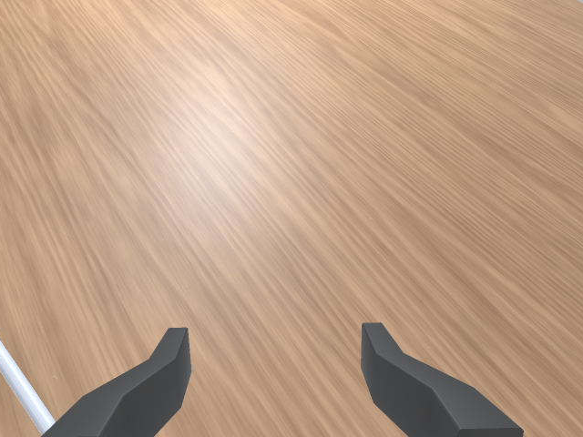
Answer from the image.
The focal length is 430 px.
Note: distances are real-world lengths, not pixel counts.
How much distance lies between point <187, 60> and point <208, 360>, point to point?
Answer:
around 10.5 inches
Is point <187, 60> in front of point <270, 199>, as seen from the camera? Return a boolean.
Answer:
false
Please report the distance between the lens and point <184, 289>.
Answer:
around 8.5 inches
What's nearer the camera in this picture, point <16, 40> or point <142, 282>?
Answer:
point <142, 282>
Range to point <182, 219>?
Answer:
around 9.7 inches
